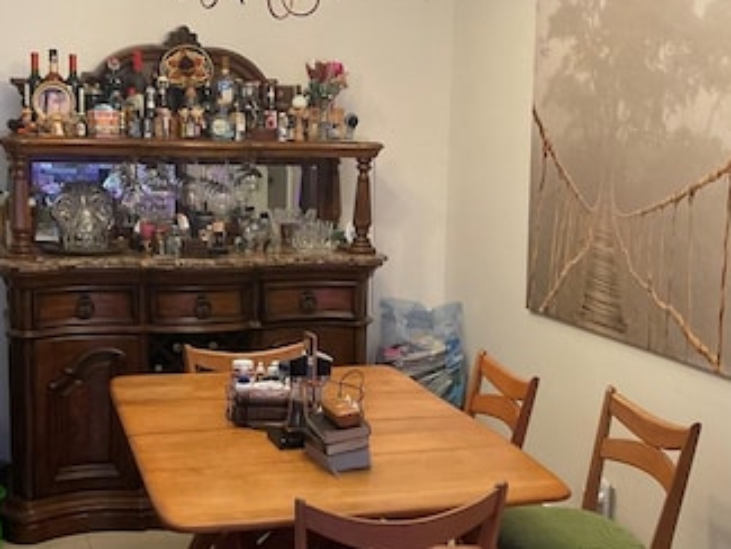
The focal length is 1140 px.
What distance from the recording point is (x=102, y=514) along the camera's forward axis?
166 inches

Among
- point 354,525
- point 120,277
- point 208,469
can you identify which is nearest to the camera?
point 354,525

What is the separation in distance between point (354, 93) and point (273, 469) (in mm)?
2518

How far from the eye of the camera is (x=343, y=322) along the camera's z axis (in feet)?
14.7

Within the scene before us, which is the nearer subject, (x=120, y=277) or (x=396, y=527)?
(x=396, y=527)

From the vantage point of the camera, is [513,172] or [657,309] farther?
[513,172]

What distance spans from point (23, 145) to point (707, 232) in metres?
2.34

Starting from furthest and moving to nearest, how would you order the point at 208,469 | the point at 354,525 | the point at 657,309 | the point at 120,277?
the point at 120,277
the point at 657,309
the point at 208,469
the point at 354,525

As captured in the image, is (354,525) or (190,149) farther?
(190,149)

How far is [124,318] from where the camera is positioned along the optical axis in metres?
4.19

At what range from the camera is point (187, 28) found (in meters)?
4.55

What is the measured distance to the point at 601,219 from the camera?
3.79 m

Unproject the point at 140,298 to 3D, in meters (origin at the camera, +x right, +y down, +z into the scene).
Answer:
(-0.82, 0.09, 4.19)

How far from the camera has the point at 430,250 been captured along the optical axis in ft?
16.6

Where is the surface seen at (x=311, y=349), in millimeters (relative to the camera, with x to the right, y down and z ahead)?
(-142, 200, 3019)

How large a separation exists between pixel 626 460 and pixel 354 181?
6.89ft

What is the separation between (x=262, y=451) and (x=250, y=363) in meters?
0.62

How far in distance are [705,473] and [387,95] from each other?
2.24m

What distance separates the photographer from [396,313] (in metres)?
4.91

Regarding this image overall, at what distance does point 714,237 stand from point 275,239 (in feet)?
6.34

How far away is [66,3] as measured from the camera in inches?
175

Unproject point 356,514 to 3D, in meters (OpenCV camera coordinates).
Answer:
(-0.02, 0.51, 2.42)

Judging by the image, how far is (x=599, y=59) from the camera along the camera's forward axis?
3.77 meters
